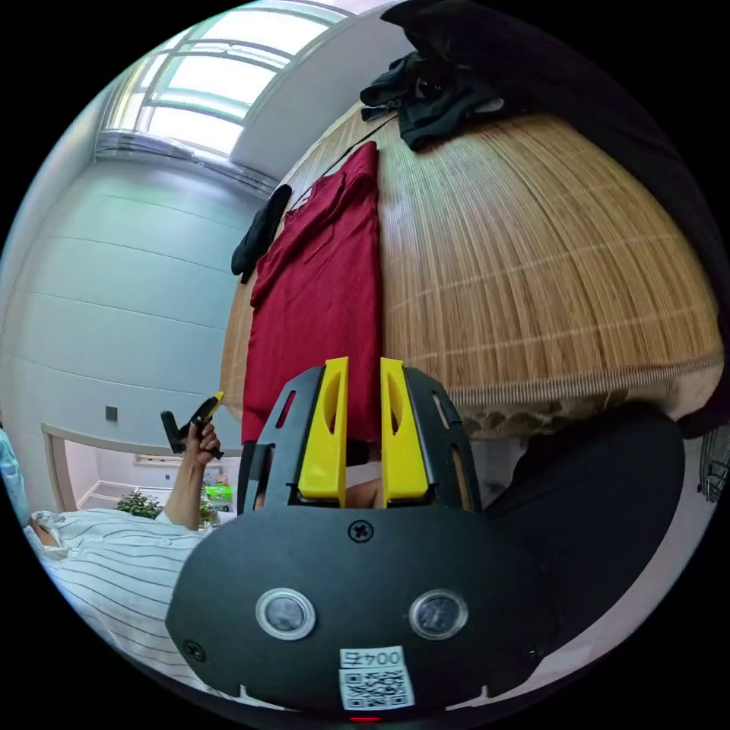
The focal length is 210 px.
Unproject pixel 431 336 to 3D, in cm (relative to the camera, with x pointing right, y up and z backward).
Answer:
(7.6, 4.0, -23.8)

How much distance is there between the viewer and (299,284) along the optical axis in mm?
468

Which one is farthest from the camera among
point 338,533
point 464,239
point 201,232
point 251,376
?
point 201,232

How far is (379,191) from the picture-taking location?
0.331 meters

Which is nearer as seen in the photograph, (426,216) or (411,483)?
(411,483)

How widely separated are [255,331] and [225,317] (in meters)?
1.444

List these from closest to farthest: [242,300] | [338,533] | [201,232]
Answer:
1. [338,533]
2. [242,300]
3. [201,232]

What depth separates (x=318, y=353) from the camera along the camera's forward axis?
1.189 feet

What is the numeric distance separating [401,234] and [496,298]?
185mm

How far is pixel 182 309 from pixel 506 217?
7.187 feet

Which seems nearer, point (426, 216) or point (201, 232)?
point (426, 216)

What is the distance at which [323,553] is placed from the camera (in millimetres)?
40

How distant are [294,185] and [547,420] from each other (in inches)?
57.26

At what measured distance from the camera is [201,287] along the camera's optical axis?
1.526 metres

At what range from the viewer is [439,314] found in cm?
23.3

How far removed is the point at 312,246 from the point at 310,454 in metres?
0.513

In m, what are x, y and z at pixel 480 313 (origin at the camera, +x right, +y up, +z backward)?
(0.120, 0.060, -0.200)

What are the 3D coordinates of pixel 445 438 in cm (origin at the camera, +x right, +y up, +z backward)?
(3.0, -2.6, -7.5)

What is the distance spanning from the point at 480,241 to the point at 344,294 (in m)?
0.223

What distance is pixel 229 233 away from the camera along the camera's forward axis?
1.696 metres

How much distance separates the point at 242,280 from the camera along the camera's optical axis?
1046 millimetres

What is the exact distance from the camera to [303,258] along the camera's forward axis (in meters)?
0.479
